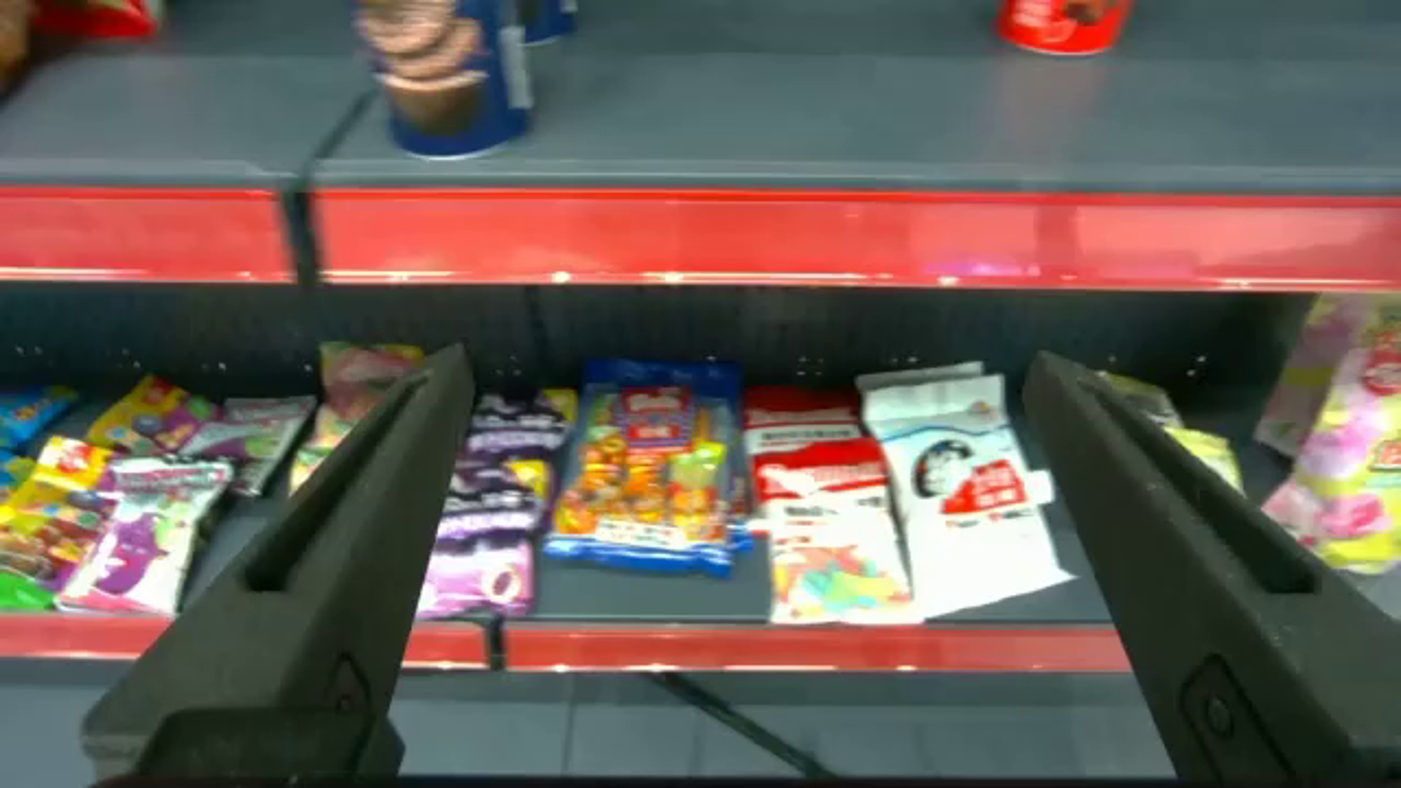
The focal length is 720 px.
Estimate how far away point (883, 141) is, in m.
0.330
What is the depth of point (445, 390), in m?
0.114
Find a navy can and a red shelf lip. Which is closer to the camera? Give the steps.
Navy can: at (445, 42), depth ~ 28.5 cm
Red shelf lip: at (548, 646), depth ~ 60.6 cm
Depths: 28.5 < 60.6
Closer to the camera: navy can
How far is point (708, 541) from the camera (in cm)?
63.1
